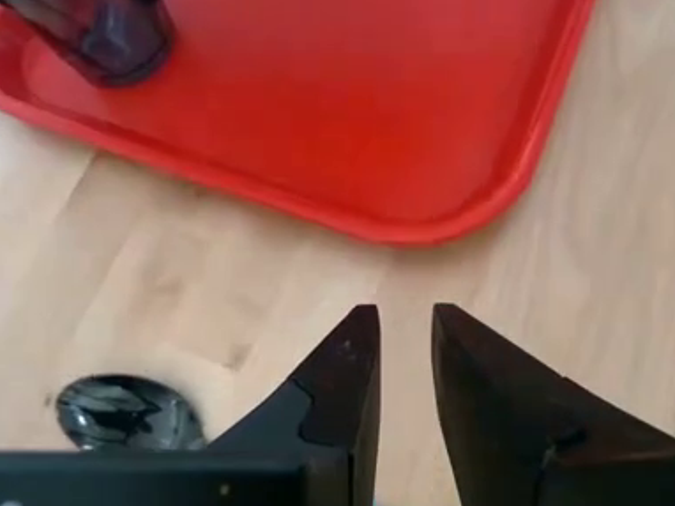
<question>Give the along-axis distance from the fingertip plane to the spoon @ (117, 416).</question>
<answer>0.113 m</answer>
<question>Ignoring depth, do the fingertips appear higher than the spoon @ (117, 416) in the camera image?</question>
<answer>Yes</answer>
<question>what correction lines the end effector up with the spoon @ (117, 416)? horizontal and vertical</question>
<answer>Left by 0.115 m and down by 0.106 m</answer>
